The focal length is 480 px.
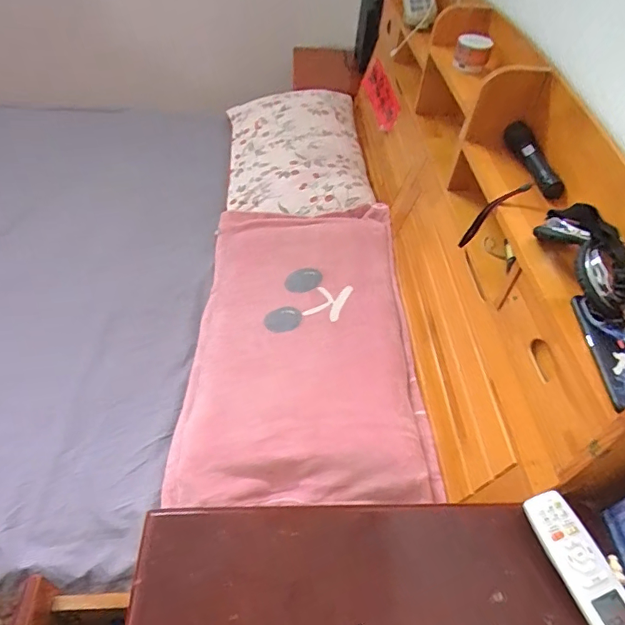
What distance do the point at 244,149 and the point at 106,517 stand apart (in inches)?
43.71

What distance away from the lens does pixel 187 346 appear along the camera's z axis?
1084mm

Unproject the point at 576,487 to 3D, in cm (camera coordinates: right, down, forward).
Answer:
(31.5, 20.8, 57.0)

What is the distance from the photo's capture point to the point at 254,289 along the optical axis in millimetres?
1066

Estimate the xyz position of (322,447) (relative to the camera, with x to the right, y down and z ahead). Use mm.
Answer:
(16, 226, 797)

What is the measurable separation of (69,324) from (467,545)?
1.110m

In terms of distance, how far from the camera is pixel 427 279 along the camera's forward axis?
3.294 feet

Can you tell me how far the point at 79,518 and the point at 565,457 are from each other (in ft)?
2.436

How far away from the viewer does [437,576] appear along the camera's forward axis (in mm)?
498

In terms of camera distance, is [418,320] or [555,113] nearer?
[555,113]

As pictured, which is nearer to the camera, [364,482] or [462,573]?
[462,573]

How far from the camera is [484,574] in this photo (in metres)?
0.500

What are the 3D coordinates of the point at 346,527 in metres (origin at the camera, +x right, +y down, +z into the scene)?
(0.037, 0.237, 0.525)

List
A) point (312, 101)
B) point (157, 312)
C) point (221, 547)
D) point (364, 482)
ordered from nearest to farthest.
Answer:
point (221, 547), point (364, 482), point (157, 312), point (312, 101)

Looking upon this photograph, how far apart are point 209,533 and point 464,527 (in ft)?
0.916

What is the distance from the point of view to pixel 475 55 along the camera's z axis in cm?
94.8

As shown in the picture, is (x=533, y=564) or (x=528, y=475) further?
(x=528, y=475)

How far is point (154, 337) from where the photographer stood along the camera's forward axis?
3.622 feet

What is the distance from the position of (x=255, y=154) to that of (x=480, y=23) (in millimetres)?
701

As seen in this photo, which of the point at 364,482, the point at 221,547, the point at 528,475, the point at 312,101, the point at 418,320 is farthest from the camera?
the point at 312,101

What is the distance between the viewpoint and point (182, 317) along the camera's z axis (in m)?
1.104

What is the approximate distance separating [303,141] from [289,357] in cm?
83.0

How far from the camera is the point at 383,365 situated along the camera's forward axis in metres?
0.930
